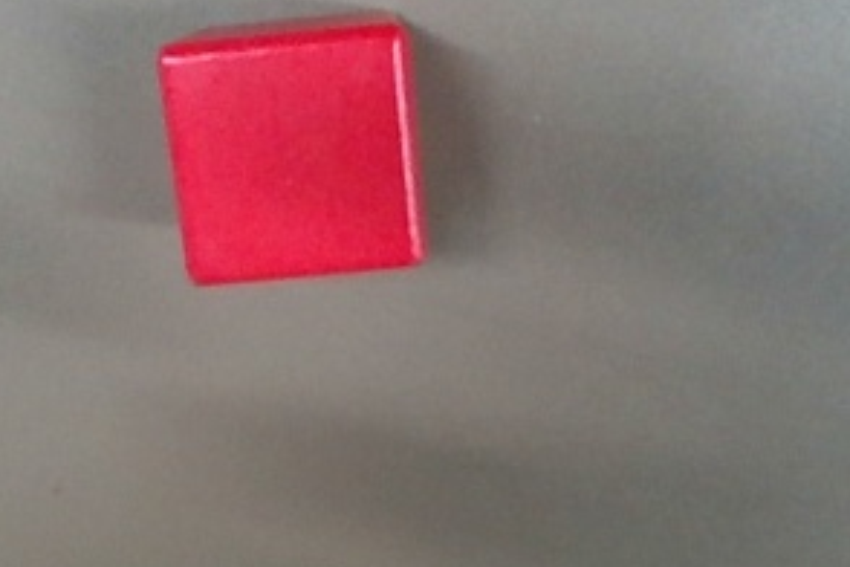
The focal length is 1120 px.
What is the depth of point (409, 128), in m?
0.22
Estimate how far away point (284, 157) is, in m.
0.23
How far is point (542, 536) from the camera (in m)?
0.30
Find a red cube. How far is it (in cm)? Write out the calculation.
Pixel: (293, 114)
Edge pixels: (171, 160), (415, 137)
Apparent span = sqrt((415 - 171)^2 + (160 - 137)^2) = 245 px
Physical span ≈ 4.9 cm
Depth = focal length * physical span / apparent span = 1120 * 4.9 / 245 = 22.4 cm
